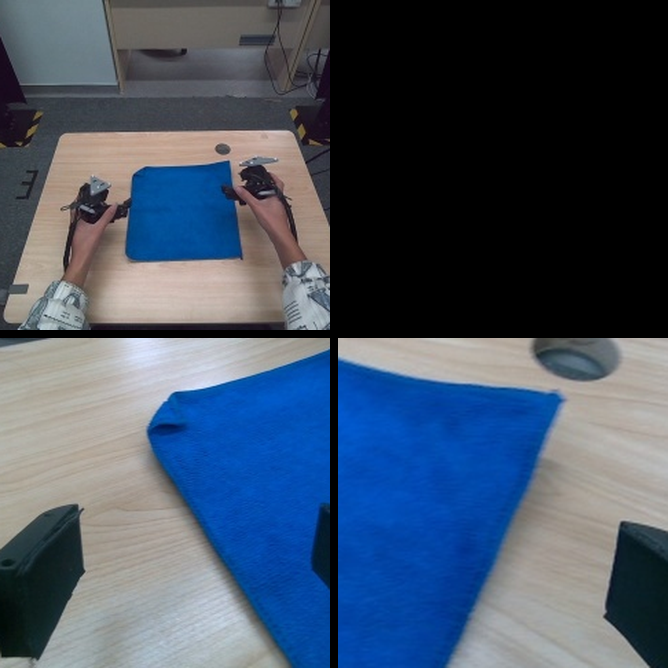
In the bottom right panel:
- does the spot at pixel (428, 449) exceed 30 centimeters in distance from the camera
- no
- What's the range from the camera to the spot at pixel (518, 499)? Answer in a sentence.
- The camera is 19.2 centimeters from the spot at pixel (518, 499).
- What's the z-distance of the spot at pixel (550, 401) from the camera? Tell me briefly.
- Close to 21.3 centimeters.
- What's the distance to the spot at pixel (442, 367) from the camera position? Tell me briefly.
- Looks like 23.3 centimeters.
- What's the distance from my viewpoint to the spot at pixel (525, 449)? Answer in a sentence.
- It's 20.1 centimeters away.
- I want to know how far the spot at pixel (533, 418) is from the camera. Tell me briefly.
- Estimated at 20.8 centimeters.
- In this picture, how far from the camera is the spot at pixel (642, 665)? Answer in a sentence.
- It's roughly 16.3 centimeters from the lens.
